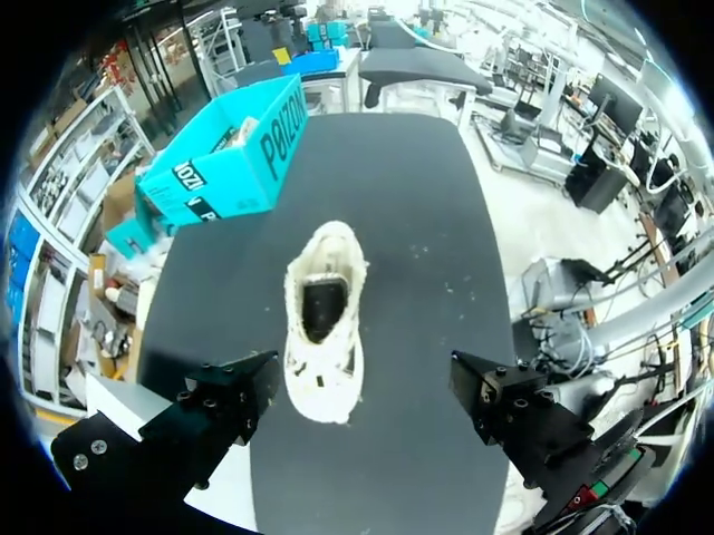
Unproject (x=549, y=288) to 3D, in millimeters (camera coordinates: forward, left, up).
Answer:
(776, -791, -61)

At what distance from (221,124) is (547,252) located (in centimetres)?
183.5

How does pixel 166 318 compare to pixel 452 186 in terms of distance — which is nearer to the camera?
pixel 166 318

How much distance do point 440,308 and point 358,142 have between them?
43.8cm

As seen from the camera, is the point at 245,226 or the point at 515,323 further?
the point at 515,323

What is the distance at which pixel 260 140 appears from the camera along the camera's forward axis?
33.3cm

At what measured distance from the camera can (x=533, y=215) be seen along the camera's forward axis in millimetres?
1362

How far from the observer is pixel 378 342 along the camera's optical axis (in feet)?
1.02

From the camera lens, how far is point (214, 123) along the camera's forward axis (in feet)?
1.64

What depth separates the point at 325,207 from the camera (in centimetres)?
41.9

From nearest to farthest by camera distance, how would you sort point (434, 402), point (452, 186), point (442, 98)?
point (434, 402) → point (452, 186) → point (442, 98)

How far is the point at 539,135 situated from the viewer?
3.927ft

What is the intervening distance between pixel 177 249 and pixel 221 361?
11.02 inches

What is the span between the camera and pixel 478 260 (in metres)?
0.36

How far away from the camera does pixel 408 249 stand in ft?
1.23

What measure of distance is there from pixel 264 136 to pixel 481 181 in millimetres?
1615

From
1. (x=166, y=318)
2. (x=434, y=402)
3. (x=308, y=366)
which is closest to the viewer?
(x=308, y=366)

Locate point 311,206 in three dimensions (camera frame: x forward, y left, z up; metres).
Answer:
(0.420, 0.096, 0.125)

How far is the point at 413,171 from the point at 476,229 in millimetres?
185

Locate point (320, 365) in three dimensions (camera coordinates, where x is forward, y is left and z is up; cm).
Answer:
(22.8, 4.4, -9.4)

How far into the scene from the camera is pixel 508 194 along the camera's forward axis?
144.2 centimetres

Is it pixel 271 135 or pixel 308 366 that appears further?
pixel 271 135

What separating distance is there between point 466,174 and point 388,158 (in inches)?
7.17
